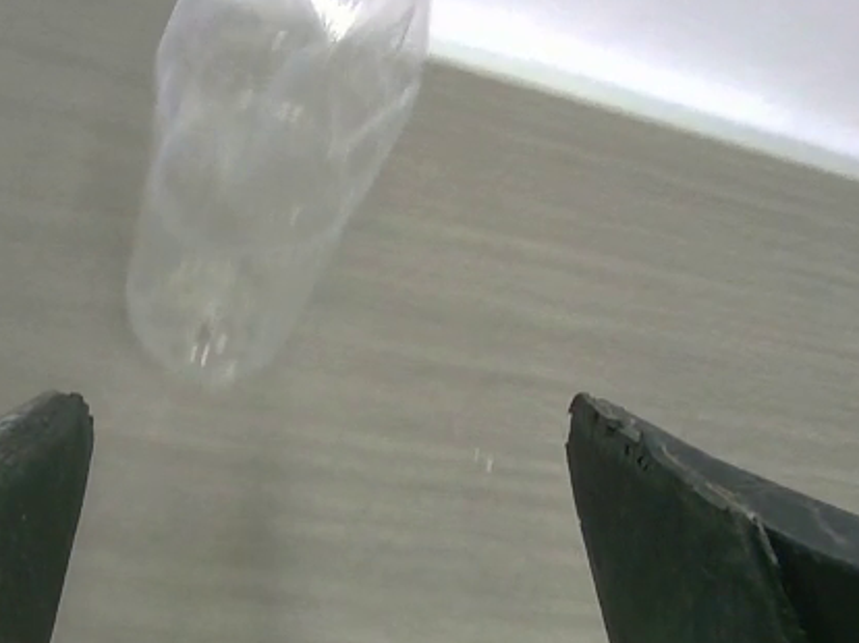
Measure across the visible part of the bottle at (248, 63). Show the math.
Actual span: about 6.6 cm
Opposite edges: (168, 23), (398, 138)
Apparent span = sqrt((398 - 168)^2 + (138 - 23)^2) = 257 px
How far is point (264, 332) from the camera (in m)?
0.30
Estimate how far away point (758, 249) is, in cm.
44.7
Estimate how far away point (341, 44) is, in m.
0.18
